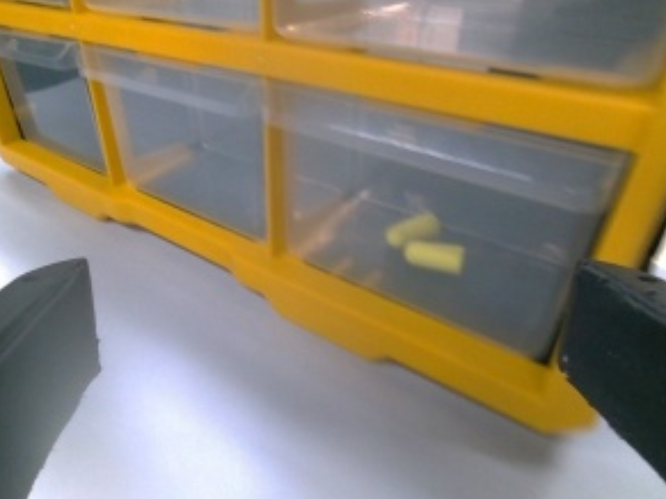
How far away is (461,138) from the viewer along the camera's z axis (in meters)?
0.150

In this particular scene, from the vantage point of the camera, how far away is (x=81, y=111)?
273mm

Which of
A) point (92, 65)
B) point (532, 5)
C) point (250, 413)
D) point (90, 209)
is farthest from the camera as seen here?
point (90, 209)

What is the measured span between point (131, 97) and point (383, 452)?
0.201 m

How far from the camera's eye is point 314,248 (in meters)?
0.216

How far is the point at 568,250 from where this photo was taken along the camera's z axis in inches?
6.01

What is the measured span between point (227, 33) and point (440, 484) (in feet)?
0.581

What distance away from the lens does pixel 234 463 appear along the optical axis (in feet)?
0.554

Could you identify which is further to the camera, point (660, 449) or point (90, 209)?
point (90, 209)

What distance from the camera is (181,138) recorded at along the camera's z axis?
23.6 centimetres

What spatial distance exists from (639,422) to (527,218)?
0.082m

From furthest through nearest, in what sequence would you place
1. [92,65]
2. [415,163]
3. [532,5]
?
[92,65]
[415,163]
[532,5]

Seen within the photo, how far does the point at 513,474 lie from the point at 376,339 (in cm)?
6.5

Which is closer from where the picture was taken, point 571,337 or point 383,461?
point 571,337

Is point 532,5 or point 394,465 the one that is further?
point 394,465

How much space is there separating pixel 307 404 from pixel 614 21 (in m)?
0.152

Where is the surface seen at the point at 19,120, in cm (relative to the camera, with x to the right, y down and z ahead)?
(-21.9, -9.0, 32.4)

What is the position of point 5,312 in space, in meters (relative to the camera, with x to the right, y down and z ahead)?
(-0.048, 0.009, 0.068)

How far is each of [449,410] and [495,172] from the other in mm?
94

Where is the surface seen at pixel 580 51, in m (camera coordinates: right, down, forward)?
(0.060, -0.049, 0.128)

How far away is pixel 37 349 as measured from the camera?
2.72 inches

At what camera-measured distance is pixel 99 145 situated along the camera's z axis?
0.920 feet

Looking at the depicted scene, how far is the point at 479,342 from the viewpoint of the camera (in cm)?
18.6
